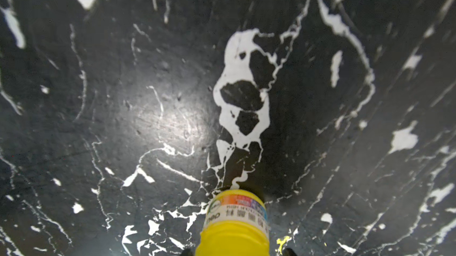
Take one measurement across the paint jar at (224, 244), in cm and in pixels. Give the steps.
True span ≈ 3.1 cm
Opposite edges: (199, 244), (268, 246)
Apparent span = √((268 - 199)² + (246 - 244)²) = 69 px
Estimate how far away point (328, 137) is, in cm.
7.9
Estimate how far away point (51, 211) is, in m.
0.118
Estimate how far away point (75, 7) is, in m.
0.063
